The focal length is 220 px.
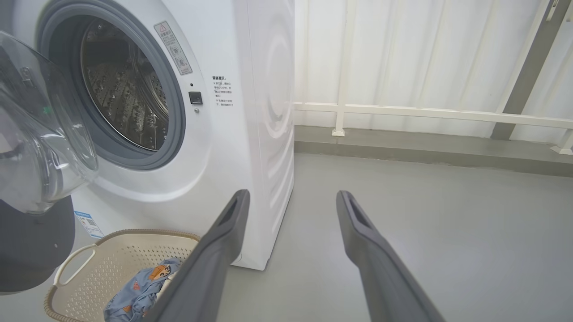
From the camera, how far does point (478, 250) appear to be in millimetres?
654

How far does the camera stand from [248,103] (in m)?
0.372

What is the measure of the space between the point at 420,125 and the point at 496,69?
0.410m

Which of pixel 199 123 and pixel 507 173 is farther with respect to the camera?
pixel 507 173

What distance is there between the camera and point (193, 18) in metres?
0.304

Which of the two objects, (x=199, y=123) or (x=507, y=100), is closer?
(x=199, y=123)

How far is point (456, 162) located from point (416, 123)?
32.3 centimetres

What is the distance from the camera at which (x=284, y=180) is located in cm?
73.5

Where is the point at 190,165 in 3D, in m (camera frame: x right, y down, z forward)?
(-0.202, -0.029, 0.468)

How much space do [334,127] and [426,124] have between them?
1.735ft

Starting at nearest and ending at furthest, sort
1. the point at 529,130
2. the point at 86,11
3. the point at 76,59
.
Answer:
the point at 86,11 → the point at 76,59 → the point at 529,130

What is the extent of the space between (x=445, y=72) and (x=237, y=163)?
118.0 centimetres

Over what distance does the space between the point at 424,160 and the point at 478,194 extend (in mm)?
288

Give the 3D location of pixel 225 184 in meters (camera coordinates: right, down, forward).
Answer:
(-0.122, 0.011, 0.448)

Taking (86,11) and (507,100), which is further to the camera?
(507,100)

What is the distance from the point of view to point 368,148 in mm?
1151

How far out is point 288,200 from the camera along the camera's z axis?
33.15 inches

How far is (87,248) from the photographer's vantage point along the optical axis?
501mm

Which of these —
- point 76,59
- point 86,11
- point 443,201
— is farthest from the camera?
point 443,201

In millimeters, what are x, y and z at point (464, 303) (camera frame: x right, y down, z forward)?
(442, 308, 520)

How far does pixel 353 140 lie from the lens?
1216 millimetres

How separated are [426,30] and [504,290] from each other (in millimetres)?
1078

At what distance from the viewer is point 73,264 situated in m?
0.477
